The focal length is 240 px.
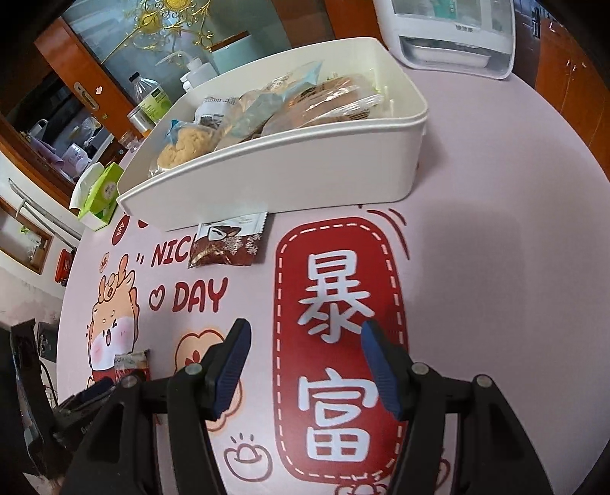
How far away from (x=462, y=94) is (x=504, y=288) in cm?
29.9

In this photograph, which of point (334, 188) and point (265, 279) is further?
point (265, 279)

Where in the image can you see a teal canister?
(228, 50)

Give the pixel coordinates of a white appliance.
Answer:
(453, 34)

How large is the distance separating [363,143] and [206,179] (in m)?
0.117

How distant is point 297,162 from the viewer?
14.3 centimetres

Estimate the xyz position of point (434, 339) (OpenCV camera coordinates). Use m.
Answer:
(0.086, 0.052, 0.133)

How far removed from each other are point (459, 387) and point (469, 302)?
92mm

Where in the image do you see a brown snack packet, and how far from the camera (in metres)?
(226, 245), 0.195 metres

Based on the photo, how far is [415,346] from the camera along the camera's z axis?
0.135 metres

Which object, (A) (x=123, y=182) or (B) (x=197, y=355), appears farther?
(A) (x=123, y=182)

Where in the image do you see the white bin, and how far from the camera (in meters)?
(289,175), 0.157 meters

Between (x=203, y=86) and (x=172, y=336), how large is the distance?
36.8 centimetres

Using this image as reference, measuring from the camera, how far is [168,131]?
25.9 centimetres

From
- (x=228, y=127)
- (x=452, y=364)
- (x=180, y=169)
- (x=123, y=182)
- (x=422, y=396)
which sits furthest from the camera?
(x=228, y=127)

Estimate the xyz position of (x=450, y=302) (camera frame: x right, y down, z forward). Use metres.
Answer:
(0.101, 0.028, 0.138)

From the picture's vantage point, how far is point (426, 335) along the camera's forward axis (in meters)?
0.136

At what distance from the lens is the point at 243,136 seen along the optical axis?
0.212m

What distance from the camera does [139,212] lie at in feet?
0.671

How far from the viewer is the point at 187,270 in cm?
22.0

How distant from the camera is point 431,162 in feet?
0.614
